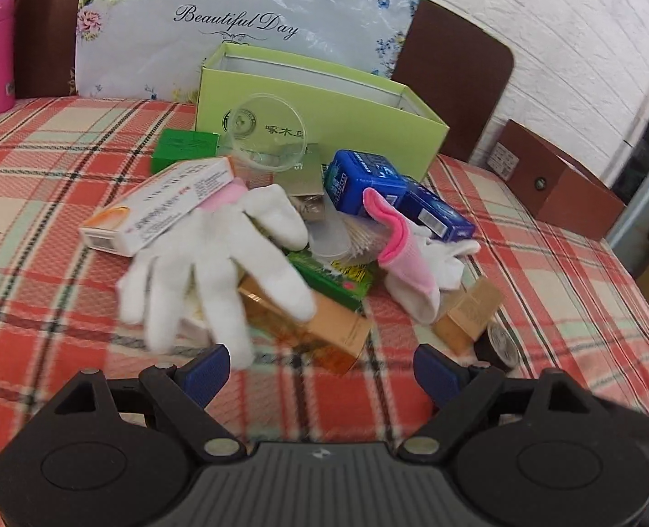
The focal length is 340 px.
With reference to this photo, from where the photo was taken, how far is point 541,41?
0.424m

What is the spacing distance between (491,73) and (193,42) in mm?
468

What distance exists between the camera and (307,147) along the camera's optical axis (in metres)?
0.346

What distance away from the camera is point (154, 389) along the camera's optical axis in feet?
0.258

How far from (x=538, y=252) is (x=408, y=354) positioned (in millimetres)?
319

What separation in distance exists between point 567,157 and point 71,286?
0.888 m

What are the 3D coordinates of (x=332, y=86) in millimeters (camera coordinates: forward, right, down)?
(442, 13, -255)

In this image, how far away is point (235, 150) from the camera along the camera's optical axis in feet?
1.120

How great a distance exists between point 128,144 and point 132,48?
0.636ft

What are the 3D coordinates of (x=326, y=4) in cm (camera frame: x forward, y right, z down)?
(36.0, 0.3, -34.9)

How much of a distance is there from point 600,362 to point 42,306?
1.725 feet

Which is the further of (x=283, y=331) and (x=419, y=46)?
(x=419, y=46)

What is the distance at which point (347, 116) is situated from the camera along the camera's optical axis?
0.328 meters

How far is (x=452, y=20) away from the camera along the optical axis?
389mm

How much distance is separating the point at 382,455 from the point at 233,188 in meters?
0.225

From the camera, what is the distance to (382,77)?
0.448m

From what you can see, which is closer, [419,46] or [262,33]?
[262,33]

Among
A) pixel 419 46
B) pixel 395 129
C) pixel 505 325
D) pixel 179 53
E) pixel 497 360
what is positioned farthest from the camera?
pixel 419 46

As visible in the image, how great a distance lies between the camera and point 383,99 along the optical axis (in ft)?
1.524

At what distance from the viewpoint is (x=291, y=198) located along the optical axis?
0.231 m

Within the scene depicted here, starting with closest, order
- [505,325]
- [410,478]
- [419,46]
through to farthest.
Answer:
[410,478] → [505,325] → [419,46]

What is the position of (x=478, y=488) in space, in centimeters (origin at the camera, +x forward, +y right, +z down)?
(4.4, 2.7, 3.9)

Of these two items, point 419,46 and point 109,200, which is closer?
point 109,200
